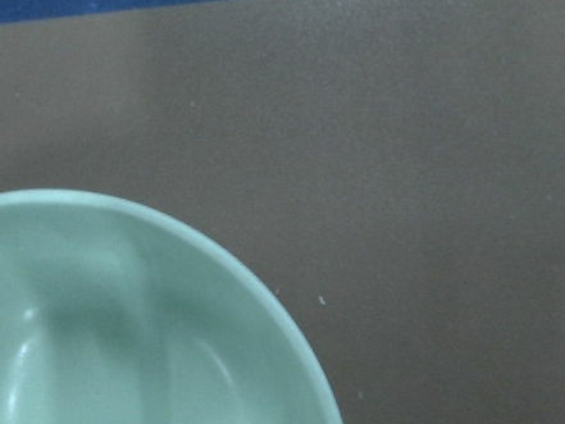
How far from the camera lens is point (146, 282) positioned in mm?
165

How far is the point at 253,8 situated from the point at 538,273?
0.12 metres

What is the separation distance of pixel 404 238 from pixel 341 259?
0.02 meters

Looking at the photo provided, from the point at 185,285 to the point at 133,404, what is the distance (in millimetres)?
43

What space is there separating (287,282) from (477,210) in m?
0.06

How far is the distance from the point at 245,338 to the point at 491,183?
8.4cm

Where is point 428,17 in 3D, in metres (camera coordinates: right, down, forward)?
(0.044, -0.058, 0.181)

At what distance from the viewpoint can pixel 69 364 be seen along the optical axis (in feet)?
0.58

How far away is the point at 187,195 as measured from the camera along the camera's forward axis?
0.601 ft

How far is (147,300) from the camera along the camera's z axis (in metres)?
0.17

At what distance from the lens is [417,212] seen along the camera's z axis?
0.18 metres

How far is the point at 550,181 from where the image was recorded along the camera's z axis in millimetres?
174

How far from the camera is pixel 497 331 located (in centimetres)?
17.2

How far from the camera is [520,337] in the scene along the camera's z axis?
171 millimetres

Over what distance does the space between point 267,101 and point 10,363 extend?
111 mm

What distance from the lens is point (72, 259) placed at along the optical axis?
0.16 meters

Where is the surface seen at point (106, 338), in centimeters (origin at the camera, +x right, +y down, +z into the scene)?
(-5.3, 3.8, 17.5)

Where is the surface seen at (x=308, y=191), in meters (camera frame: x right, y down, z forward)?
(0.008, -0.006, 0.180)
